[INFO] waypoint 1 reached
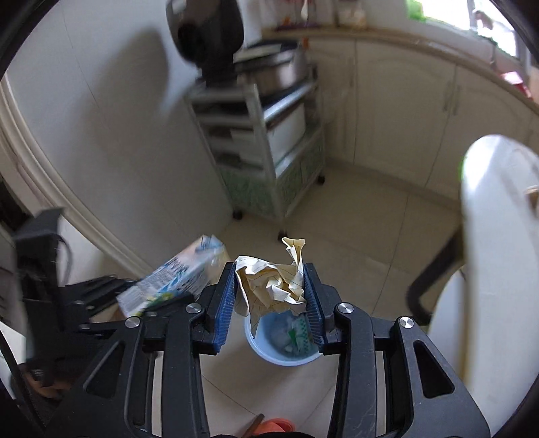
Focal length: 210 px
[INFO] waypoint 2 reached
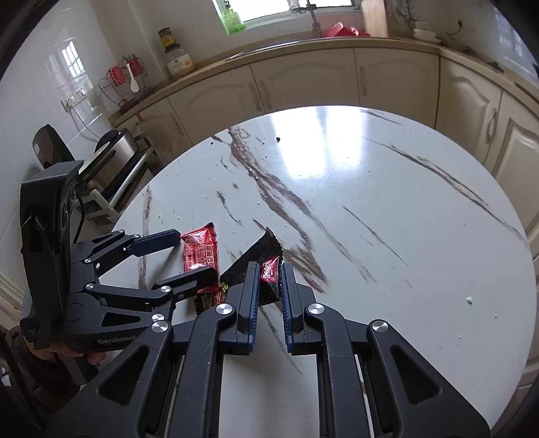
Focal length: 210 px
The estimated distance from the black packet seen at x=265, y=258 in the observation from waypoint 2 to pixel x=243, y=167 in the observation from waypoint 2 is 16.4 cm.
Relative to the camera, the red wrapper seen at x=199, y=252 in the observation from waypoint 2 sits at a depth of 17.8 cm.
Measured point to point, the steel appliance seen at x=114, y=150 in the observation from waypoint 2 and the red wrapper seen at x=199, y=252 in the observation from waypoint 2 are 79.3 cm apart.
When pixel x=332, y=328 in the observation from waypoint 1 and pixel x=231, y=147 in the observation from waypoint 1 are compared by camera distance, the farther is pixel x=231, y=147 in the observation from waypoint 1.
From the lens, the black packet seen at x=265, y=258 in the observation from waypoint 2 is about 13.5 cm away.
